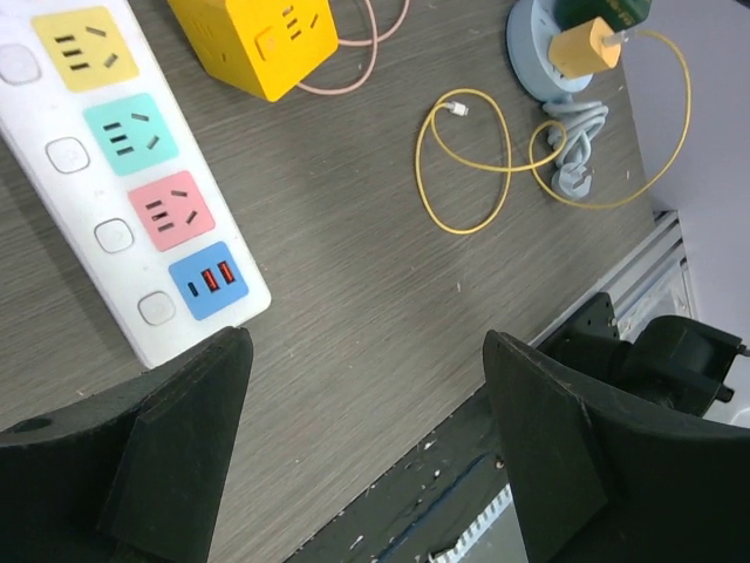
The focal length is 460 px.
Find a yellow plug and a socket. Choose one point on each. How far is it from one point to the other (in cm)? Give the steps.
Yellow plug: at (259, 46), depth ≈ 22.6 cm
Socket: at (82, 40), depth ≈ 21.5 cm
Gap across the image ≈ 8.1 cm
Depth gap = 22.6 - 21.5 = 1.1 cm
Distance = √(gap across the image² + depth gap²) = √(8.1² + 1.1²) = 8.2 cm
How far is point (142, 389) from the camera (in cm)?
9.1
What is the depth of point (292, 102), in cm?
30.8
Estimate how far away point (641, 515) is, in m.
0.064
